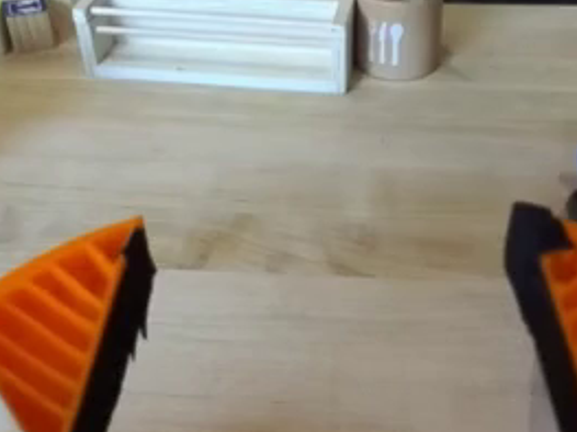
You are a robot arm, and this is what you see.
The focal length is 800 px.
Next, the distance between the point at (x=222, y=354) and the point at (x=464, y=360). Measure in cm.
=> 11.3cm
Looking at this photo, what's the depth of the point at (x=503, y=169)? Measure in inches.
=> 18.8in
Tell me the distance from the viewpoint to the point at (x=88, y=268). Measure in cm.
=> 16.2cm
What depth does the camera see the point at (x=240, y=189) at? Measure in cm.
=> 47.2cm
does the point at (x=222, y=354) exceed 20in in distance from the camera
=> No
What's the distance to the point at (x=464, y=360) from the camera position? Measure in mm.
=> 374mm
